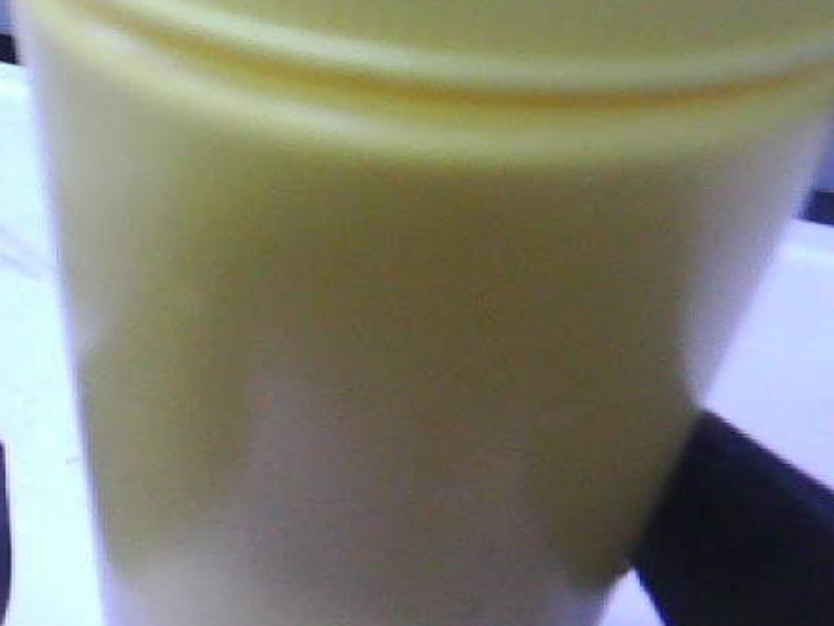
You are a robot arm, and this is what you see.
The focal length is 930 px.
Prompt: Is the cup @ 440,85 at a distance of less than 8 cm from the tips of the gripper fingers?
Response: yep

